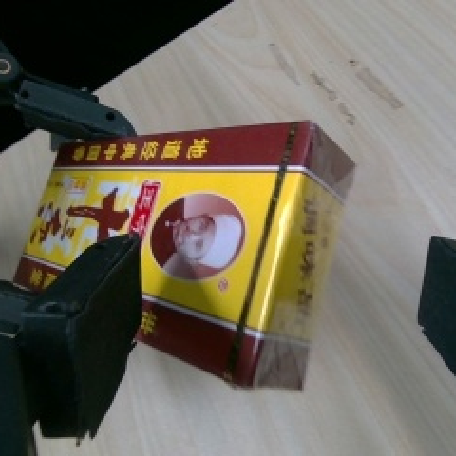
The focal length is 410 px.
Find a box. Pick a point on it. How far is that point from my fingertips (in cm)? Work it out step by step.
Where the fingertips would meet: at (273, 252), depth ≈ 11.2 cm
Box: at (225, 194), depth ≈ 10.2 cm
Ahead = object depth - fingertip depth = 10.2 - 11.2 = -1.0 cm
Right of the fingertips ≈ -1.3 cm
Down from the fingertips ≈ -1.5 cm
Straight-line distance = √(ahead² + right² + down²) = √((-1.0)² + (-1.3)² + (-1.5)²) = 2.2 cm
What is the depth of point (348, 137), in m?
0.24
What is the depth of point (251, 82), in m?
0.28
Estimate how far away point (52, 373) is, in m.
0.06
